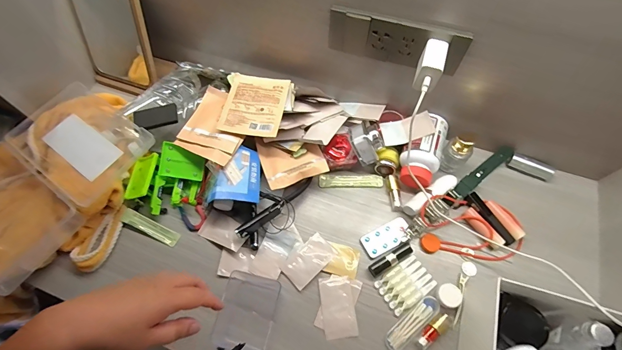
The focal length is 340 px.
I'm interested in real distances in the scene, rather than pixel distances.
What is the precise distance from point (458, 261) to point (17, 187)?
0.78 meters

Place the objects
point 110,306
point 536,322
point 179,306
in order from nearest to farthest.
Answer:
1. point 110,306
2. point 179,306
3. point 536,322

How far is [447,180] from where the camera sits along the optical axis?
58.6 cm

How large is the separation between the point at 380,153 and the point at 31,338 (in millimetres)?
516

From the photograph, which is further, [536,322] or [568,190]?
[568,190]

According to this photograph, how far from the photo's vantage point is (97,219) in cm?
56.7

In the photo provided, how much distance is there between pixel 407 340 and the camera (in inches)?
20.12

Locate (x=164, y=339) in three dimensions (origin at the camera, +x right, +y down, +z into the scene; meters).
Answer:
(-0.153, 0.171, 0.350)

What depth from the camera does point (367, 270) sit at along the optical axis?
555 mm

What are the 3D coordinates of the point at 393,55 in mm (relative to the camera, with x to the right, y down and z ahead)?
(124, -181, 509)

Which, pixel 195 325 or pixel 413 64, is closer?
pixel 195 325

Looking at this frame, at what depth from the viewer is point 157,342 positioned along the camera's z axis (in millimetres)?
343

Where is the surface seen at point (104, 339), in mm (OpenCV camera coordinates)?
(-193, 153, 312)

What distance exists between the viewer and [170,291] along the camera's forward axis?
35.2cm

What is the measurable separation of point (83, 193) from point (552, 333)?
28.00 inches

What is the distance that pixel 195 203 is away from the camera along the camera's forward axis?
0.59 meters

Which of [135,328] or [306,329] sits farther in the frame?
[306,329]

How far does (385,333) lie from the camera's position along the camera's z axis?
1.689ft

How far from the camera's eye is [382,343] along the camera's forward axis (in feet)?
1.67

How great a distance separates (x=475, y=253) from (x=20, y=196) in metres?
0.79

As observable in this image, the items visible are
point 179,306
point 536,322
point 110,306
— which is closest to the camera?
point 110,306

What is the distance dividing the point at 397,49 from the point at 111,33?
0.59 meters

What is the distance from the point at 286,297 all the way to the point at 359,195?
21.3cm
